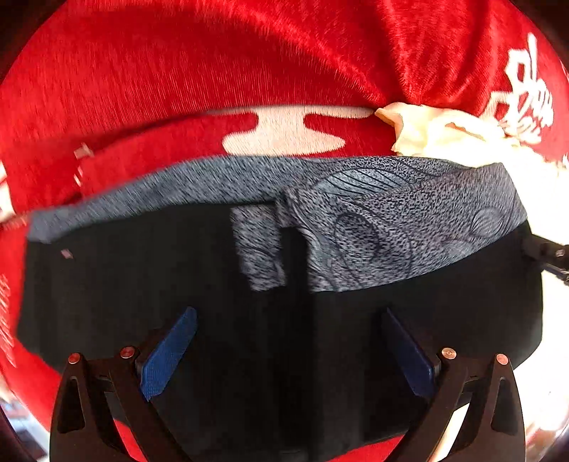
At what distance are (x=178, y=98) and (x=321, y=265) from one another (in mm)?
185

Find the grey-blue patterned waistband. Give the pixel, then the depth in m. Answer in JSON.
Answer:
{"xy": [391, 213], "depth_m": 0.119}

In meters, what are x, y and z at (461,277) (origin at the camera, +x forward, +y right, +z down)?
(0.115, 0.120, 0.024)

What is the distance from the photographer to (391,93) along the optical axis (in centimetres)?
13.6

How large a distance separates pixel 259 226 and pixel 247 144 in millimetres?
88

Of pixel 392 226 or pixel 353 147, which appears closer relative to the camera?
pixel 392 226

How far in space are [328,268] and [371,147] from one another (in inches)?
4.62

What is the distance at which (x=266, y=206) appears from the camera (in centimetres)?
12.8

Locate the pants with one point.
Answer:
[213,302]

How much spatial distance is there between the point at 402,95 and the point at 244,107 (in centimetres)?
13.9

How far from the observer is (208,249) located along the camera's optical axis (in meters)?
0.13

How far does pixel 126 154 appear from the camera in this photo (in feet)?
0.57

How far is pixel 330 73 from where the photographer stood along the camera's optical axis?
0.13 meters

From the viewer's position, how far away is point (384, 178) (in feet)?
0.41

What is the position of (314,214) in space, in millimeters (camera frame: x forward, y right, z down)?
(120, 16, -16)

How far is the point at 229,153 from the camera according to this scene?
17.0cm

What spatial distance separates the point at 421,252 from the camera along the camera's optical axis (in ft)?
0.37

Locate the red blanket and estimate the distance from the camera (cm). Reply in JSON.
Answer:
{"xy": [177, 71], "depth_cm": 12.4}
